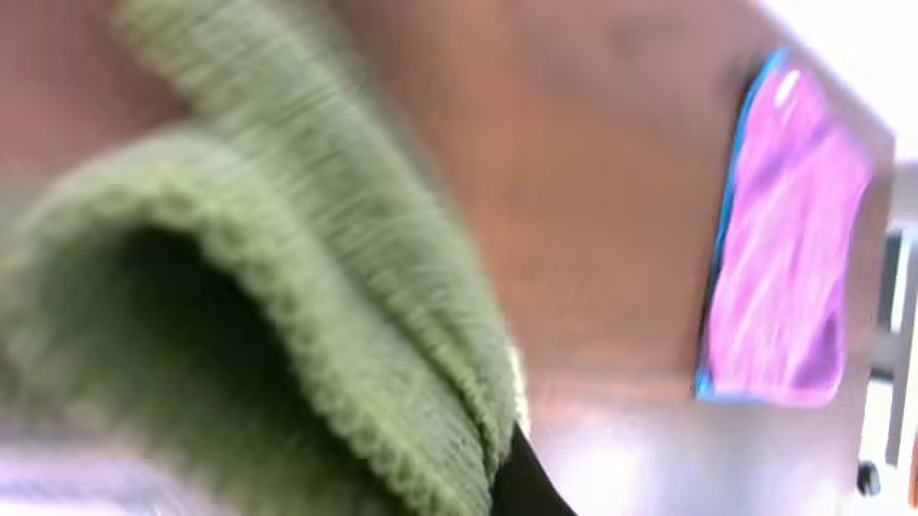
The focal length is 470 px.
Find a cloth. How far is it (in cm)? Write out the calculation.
Position in the image: (801, 172)
Endpoints: (767, 401), (813, 76)
Size in pixels = sqrt((813 - 767)**2 + (401 - 76)**2) = 328 px
Actual size ~ 33.9 cm
Distance from the camera = focal length * actual size / size in pixels = 470 * 33.9 / 328 = 48.6 cm
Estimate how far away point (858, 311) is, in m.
0.643
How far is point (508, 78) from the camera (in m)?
0.245
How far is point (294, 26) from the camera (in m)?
0.179
